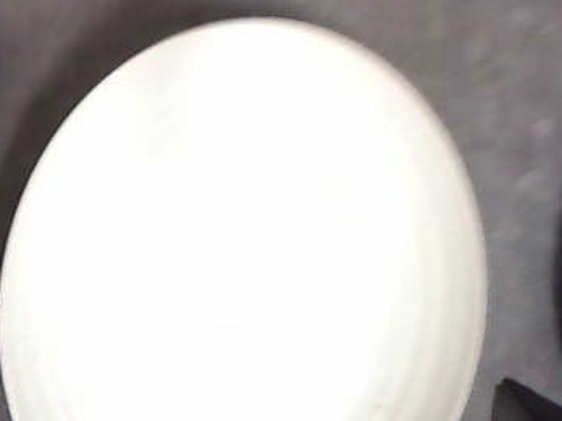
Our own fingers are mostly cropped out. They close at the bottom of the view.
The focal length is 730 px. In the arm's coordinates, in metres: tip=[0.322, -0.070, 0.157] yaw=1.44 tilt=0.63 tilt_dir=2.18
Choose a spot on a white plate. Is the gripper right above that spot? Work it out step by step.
White plate: at (243, 299)
Spot straight below the gripper: (42, 340)
Gap right in the picture ≈ 0.082 m
Gap up in the picture ≈ 0.011 m
Picture right, in the arm's axes = (cos(yaw), sin(yaw)) = (cos(1.44), sin(1.44)) = (0.130, 0.991)
Picture up, in the arm's axes = (-sin(yaw), cos(yaw)) = (-0.991, 0.130)
Move = gap right × picture right + gap up × picture up = 0.082 × (0.130, 0.991) + 0.011 × (-0.991, 0.130) = (0.000, 0.083) m
Target = tip + move = (0.322, -0.070) + (0.000, 0.083) = (0.322, 0.013) m
Length of the move = √(0.000² + 0.083²) = 0.083 m
Lined up (within 0.02 m)? 0.083 ≥ 0.02, so no
